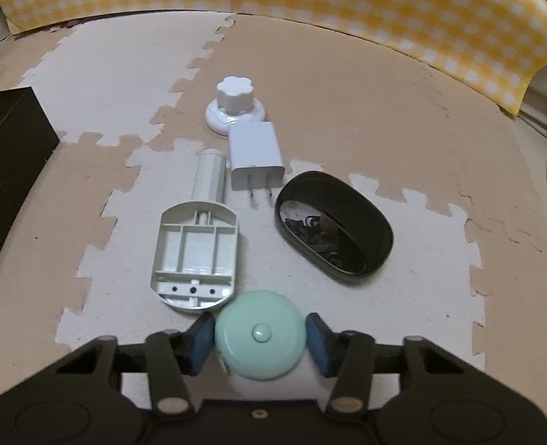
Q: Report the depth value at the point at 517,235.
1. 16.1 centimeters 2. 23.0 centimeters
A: 2
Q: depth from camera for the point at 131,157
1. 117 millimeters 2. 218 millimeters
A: 2
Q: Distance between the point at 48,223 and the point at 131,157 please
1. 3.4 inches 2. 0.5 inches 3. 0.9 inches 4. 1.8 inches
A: 1
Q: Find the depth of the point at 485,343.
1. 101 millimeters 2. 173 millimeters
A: 2
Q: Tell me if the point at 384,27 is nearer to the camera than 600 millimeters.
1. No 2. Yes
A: 2
